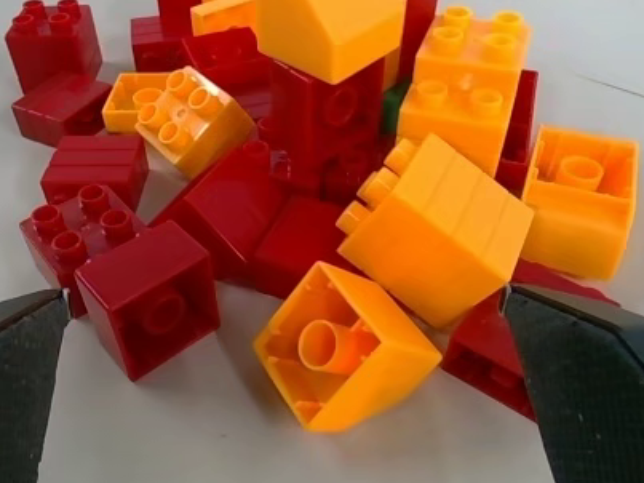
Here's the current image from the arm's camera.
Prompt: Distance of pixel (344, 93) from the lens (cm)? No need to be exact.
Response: About 18 cm.

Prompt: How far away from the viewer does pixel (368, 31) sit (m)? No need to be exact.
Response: That's 0.17 m.

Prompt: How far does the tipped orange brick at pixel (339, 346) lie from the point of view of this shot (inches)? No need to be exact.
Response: Depth: 5 in.

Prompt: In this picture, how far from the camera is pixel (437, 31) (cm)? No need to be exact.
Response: Estimated at 19 cm.

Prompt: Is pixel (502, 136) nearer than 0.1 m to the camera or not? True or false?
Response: false

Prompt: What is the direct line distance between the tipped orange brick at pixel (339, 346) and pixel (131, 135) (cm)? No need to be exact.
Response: The distance is about 13 cm.

